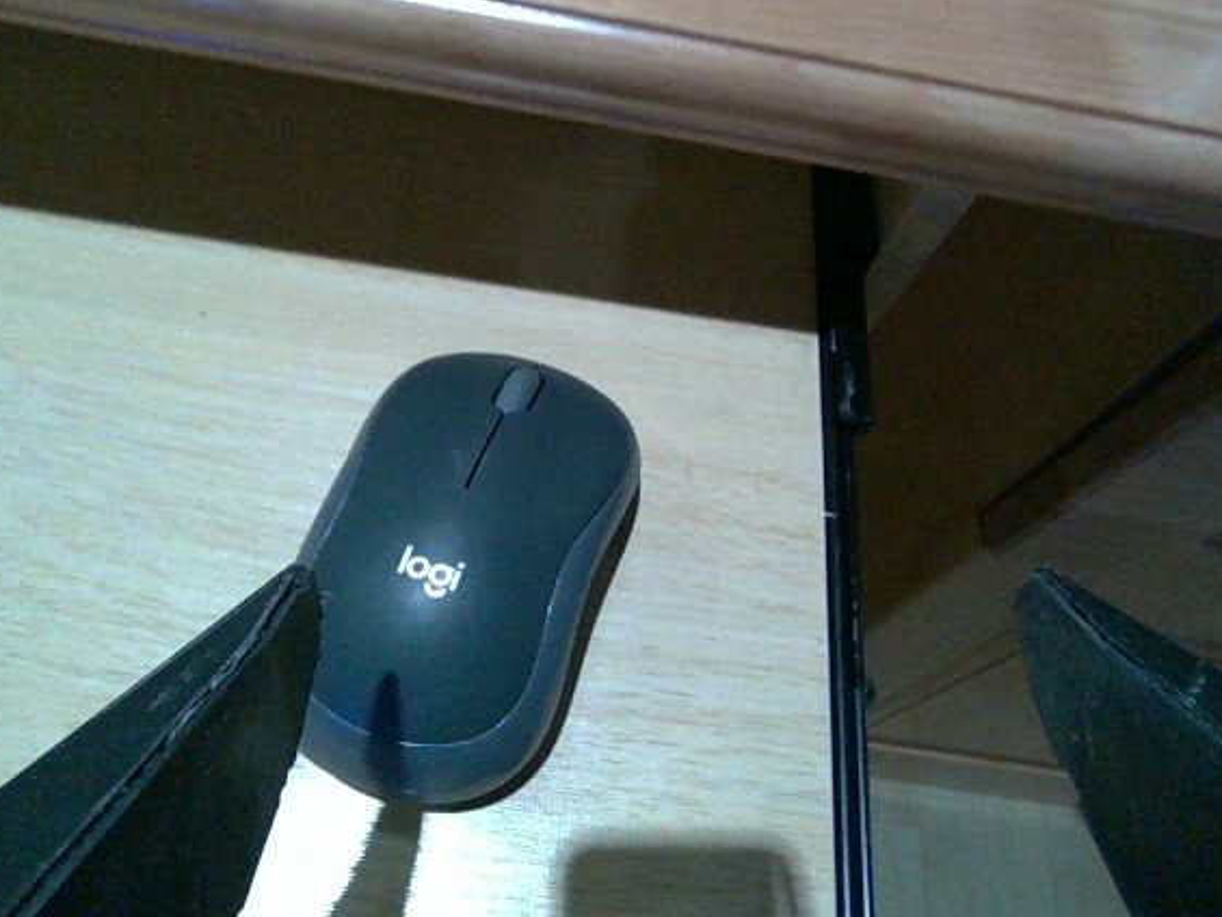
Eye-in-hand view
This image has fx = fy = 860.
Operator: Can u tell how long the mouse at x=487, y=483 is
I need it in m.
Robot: 0.090 m
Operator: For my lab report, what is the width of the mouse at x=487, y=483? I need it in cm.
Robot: 5.6 cm
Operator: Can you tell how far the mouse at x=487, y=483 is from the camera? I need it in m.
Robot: 0.170 m
